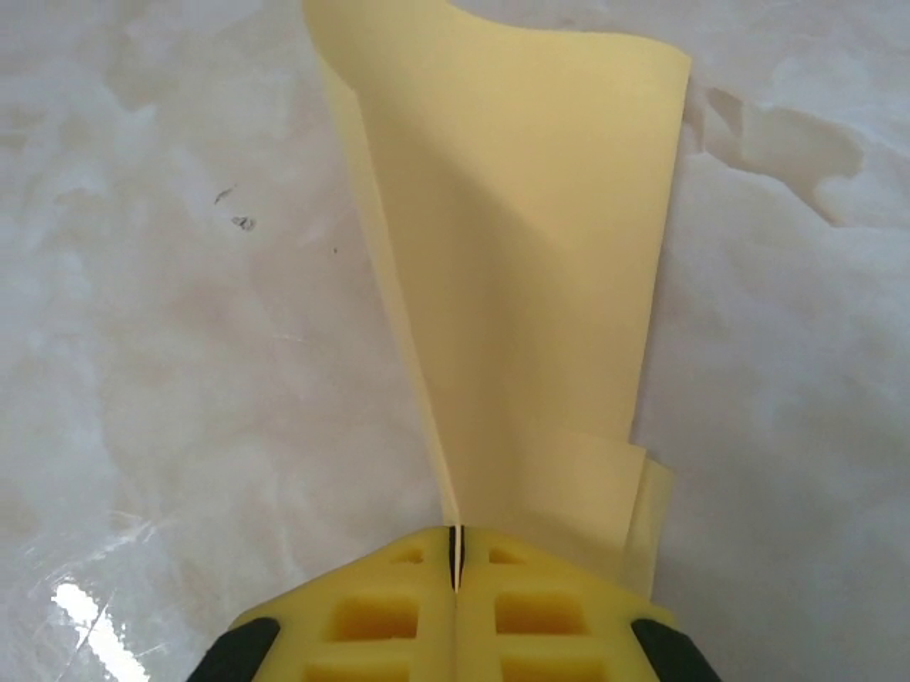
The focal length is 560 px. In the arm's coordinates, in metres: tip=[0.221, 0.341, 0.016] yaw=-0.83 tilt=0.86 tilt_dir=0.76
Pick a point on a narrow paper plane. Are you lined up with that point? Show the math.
Narrow paper plane: pixel (526, 284)
Where the gripper would land, going straight down: (460, 560)
Gap right in the image ≈ 0.015 m
Gap up in the image ≈ 0.054 m
Image right, in the arm's axes = (cos(yaw), sin(yaw)) = (cos(-0.83), sin(-0.83)) = (0.675, -0.738)
Image up, in the arm's axes = (-sin(yaw), cos(yaw)) = (0.738, 0.675)
Move = gap right × image right + gap up × image up = 0.015 × (0.675, -0.738) + 0.054 × (0.738, 0.675) = (0.050, 0.025) m
New position = tip + move = (0.221, 0.341) + (0.050, 0.025) = (0.271, 0.366) m
Length of the move = √(0.050² + 0.025²) = 0.056 m
Lined up (within 0.02 m)? 0.056 ≥ 0.02, so no
